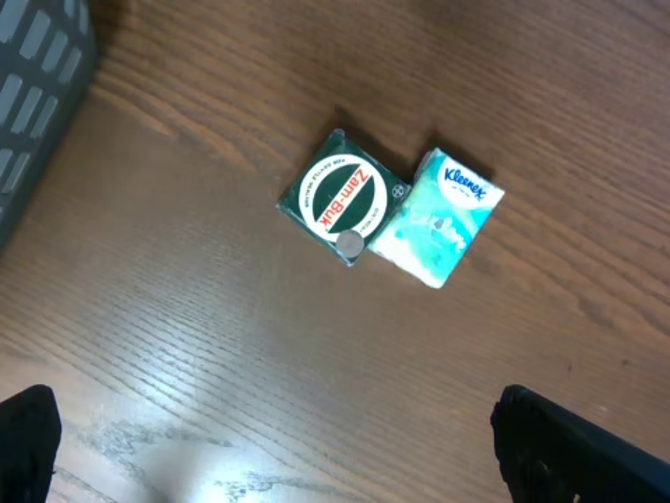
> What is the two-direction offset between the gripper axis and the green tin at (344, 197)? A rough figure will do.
5 cm right, 2 cm down.
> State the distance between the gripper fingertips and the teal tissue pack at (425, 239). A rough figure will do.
21 cm.
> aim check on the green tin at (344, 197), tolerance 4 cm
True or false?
False.
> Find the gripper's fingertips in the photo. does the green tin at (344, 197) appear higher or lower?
Higher.
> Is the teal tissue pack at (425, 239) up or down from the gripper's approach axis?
Down.
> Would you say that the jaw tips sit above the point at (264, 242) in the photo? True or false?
False.
